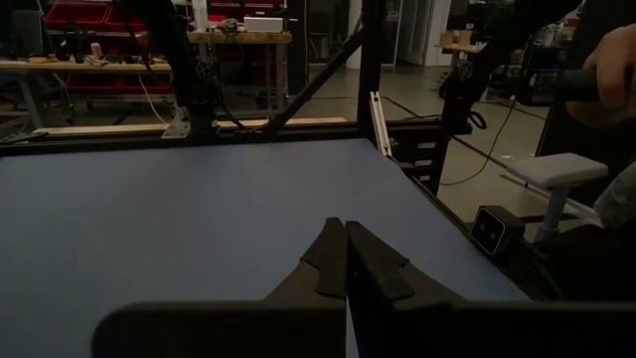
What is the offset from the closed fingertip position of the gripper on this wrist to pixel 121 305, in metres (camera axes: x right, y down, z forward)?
(-0.197, 0.098, 0.191)

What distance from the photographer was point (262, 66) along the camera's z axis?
9.867ft

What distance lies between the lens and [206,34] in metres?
2.322

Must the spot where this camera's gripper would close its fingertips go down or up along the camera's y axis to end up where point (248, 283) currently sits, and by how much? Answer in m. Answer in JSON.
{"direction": "down", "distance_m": 0.086}

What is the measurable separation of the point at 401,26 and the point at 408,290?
21.791 ft

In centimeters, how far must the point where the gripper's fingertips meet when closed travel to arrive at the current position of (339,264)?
3.7

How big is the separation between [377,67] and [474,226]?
0.432 metres

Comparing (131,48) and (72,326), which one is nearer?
(72,326)

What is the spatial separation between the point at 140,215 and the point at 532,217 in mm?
2228

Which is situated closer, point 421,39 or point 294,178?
point 294,178

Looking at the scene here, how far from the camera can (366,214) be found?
46.0cm

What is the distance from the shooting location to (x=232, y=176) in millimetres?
554

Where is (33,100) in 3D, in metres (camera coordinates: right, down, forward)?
(-2.588, -0.730, 2.873)

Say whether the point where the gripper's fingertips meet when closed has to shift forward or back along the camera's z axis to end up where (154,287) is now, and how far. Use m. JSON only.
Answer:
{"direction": "forward", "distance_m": 0.212}

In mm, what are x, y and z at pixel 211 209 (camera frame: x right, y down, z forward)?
(-156, 39, 459)

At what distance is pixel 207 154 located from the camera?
639mm

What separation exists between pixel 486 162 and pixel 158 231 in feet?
9.027

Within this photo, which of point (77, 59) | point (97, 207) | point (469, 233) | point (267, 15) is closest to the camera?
point (469, 233)

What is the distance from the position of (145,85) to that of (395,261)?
3703 mm

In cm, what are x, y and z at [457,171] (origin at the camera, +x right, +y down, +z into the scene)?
(109.4, -8.2, 255.3)

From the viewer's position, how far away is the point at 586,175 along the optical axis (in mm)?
746

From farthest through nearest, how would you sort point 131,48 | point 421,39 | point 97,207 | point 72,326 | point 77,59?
1. point 421,39
2. point 131,48
3. point 77,59
4. point 97,207
5. point 72,326

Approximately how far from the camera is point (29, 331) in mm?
273

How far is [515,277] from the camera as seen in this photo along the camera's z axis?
34.2cm

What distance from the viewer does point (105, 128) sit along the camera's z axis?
730 millimetres

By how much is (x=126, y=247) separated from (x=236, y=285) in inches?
6.07
